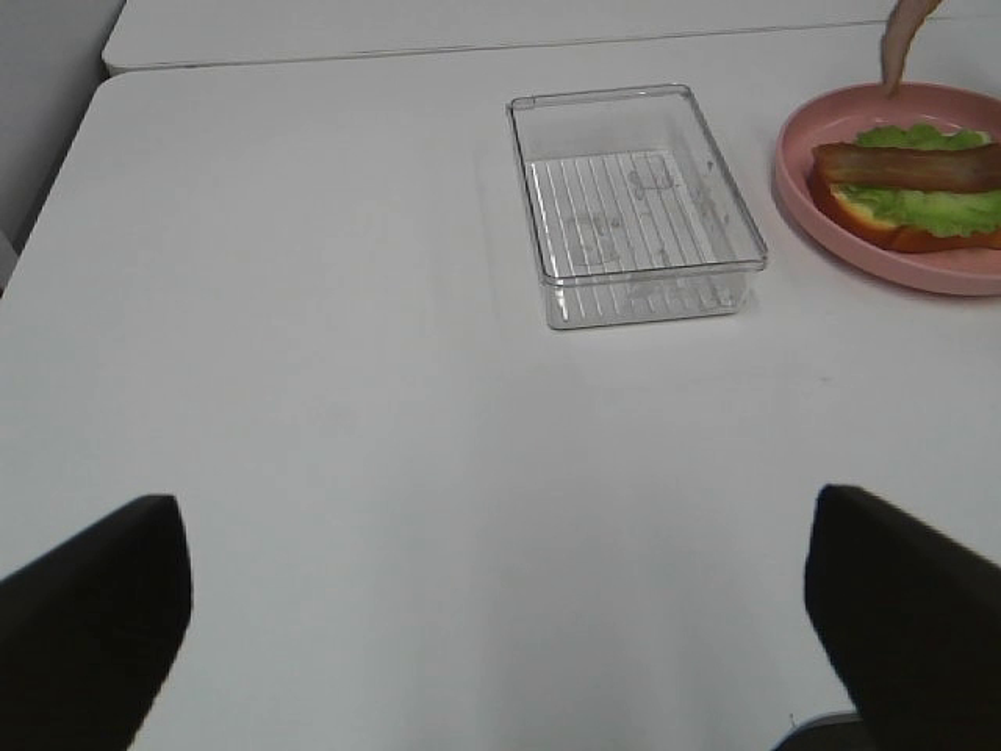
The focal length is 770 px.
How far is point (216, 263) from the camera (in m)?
0.52
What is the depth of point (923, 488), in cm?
40.2
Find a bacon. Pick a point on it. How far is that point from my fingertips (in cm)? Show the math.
Where the fingertips would meet: pixel (496, 544), depth ≈ 12.1 cm
Bacon: pixel (967, 171), depth ≈ 50.0 cm
Forward = object depth − fingertip depth = 50.0 − 12.1 = 37.9 cm
Right of the fingertips ≈ 30.2 cm
Down from the fingertips ≈ -14.1 cm
Total distance = √(forward² + right² + down²) = √(37.9² + 30.2² + (-14.1)²) = 50.5 cm
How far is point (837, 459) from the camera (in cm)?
41.5
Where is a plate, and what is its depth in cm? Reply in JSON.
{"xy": [835, 116], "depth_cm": 59.5}
